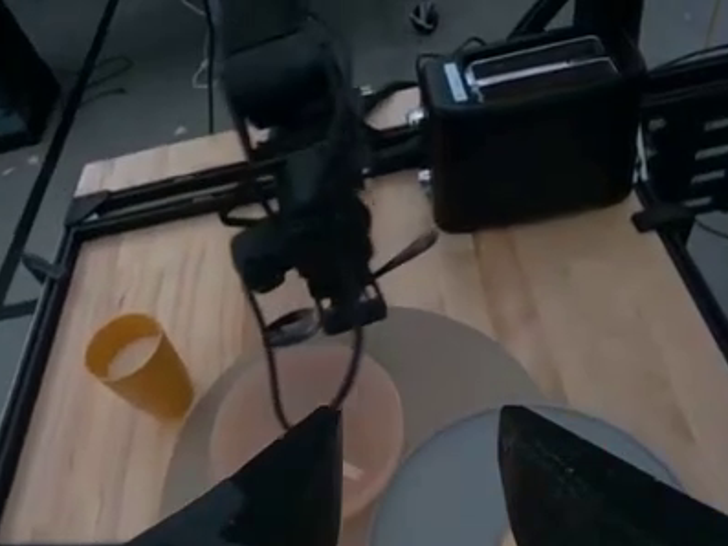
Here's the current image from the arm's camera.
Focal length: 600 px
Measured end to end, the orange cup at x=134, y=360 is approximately 11.5 cm.
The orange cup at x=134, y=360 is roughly 7.3 cm across.
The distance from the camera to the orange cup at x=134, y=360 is 59.0 cm.
